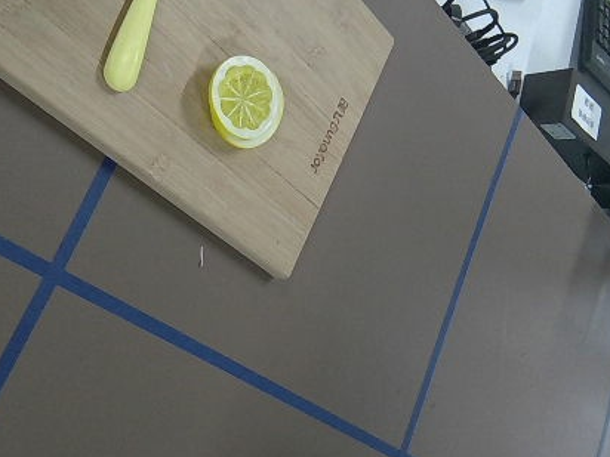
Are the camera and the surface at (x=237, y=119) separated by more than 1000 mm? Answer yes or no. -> No
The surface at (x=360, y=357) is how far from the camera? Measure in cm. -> 61.6 cm
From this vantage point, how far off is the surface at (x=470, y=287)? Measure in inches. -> 28.6 in
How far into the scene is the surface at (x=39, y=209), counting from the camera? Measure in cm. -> 40.8 cm
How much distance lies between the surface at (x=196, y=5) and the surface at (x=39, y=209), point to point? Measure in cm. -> 17.6 cm
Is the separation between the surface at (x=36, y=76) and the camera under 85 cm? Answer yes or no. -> Yes
